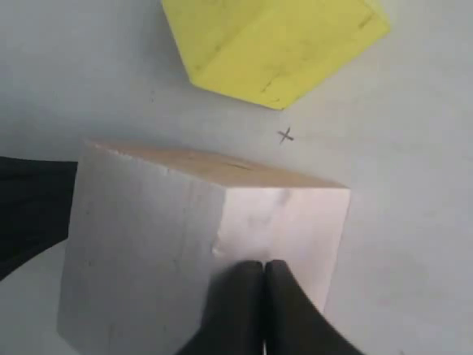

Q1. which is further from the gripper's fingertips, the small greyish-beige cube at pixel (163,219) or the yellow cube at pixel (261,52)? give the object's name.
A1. the yellow cube

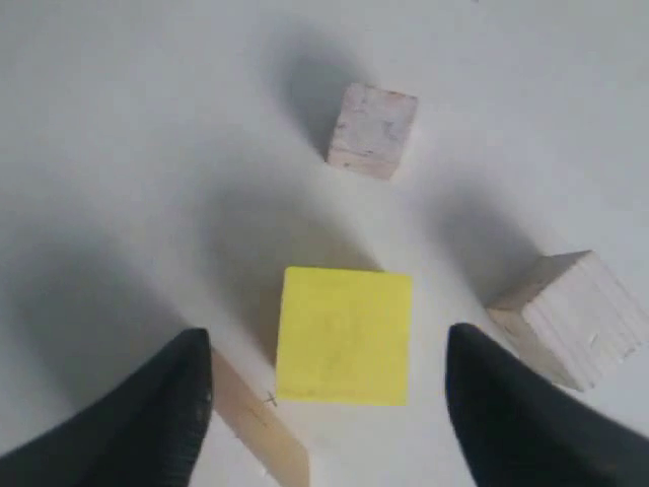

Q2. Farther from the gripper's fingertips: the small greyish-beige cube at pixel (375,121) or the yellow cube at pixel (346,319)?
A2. the small greyish-beige cube

